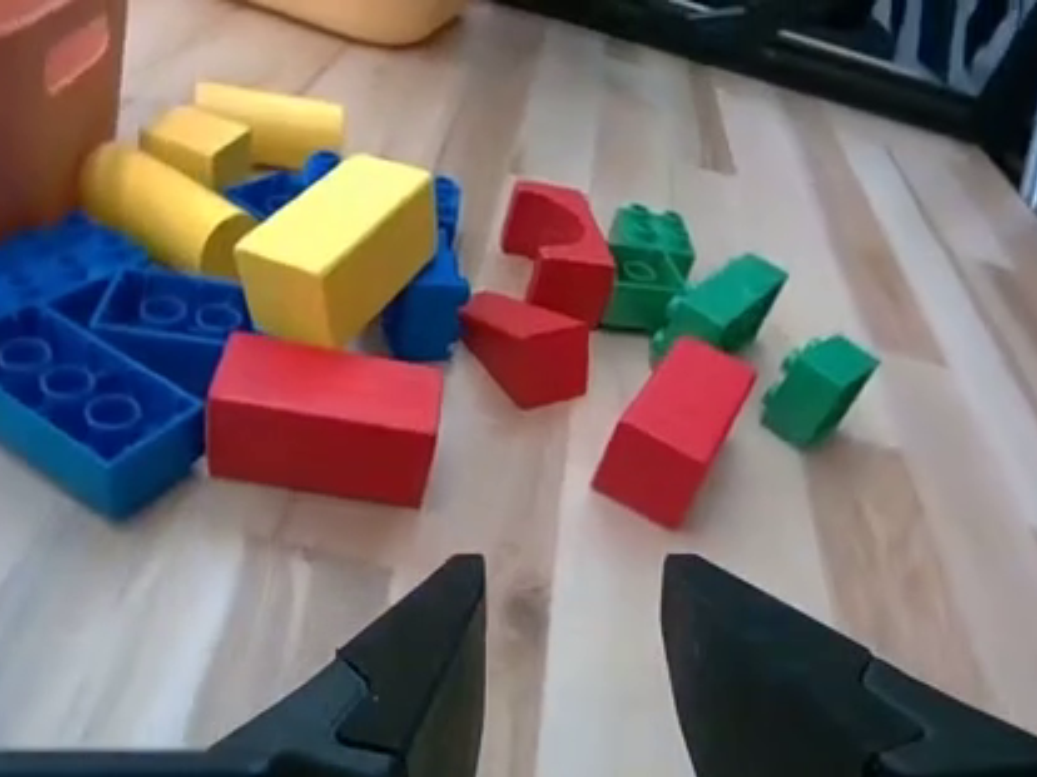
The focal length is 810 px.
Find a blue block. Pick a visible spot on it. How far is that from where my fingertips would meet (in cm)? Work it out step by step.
Where the fingertips would meet: at (571, 600), depth ~ 11.0 cm
Blue block: at (91, 417), depth ~ 20.6 cm
Ahead = object depth - fingertip depth = 20.6 - 11.0 = 9.6 cm
Right of the fingertips ~ -11.3 cm
Down from the fingertips ~ -3.0 cm
Straight-line distance = sqrt(ahead**2 + right**2 + down**2) = sqrt(9.6**2 + (-11.3)**2 + (-3.0)**2) = 15.1 cm
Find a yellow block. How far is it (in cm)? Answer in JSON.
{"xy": [329, 259], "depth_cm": 21.8}
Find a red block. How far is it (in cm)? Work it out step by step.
Location: (319, 412)
Opposite edges: (209, 401), (434, 438)
Span in the image = sqrt((434 - 209)**2 + (438 - 401)**2) = 228 px
Physical span ~ 5.8 cm
Depth = focal length * physical span / span in the image = 810 * 5.8 / 228 = 20.6 cm
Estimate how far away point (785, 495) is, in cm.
27.8
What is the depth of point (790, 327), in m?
0.36
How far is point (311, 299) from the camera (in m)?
0.22
